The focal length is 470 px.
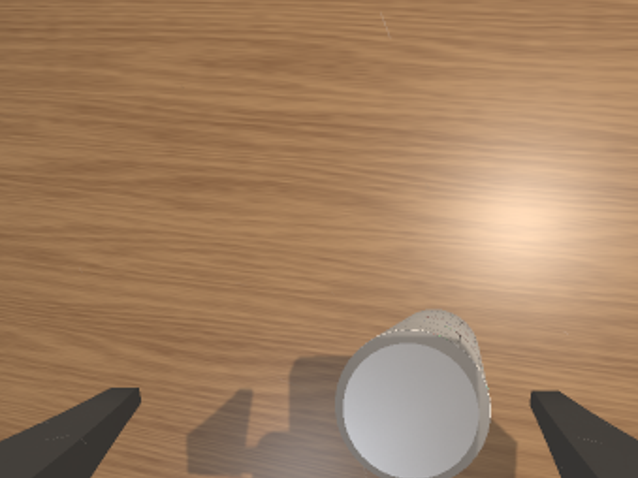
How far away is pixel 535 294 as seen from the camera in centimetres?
25.9

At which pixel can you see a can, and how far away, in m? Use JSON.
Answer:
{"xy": [416, 399], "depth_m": 0.146}

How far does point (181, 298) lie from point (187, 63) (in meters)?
0.16

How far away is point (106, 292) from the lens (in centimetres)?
34.6

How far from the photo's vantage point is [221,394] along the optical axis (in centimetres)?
31.4

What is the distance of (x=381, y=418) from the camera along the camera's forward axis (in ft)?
0.49

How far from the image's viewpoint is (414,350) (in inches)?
5.82

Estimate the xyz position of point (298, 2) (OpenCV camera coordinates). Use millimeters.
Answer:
(-11, -150, 321)

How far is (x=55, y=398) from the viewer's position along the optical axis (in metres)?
0.35

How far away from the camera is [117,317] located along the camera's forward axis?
0.34m

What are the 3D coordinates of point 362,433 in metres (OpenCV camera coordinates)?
(0.015, 0.065, 0.150)

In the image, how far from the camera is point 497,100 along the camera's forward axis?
0.907 ft
